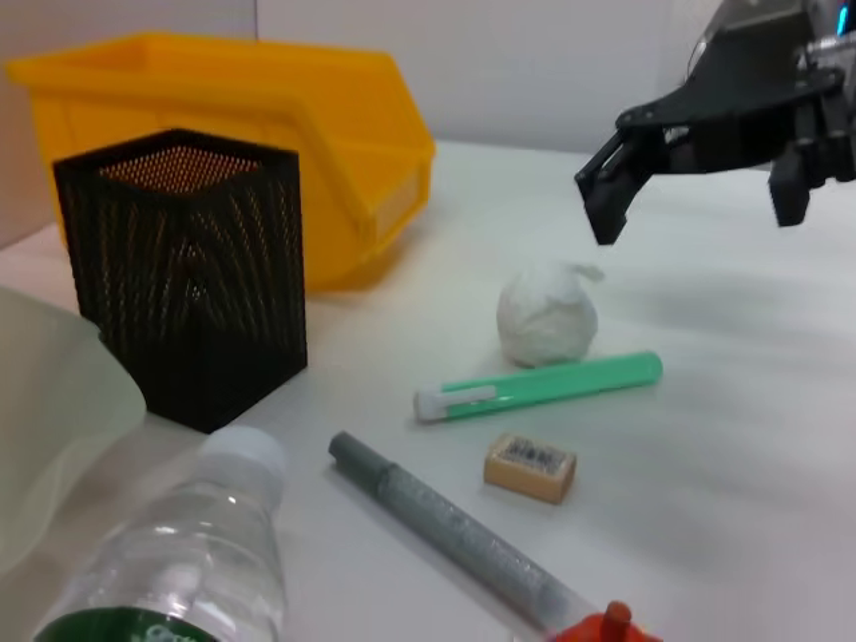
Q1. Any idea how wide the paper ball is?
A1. around 1.9in

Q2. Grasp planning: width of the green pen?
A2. around 0.6in

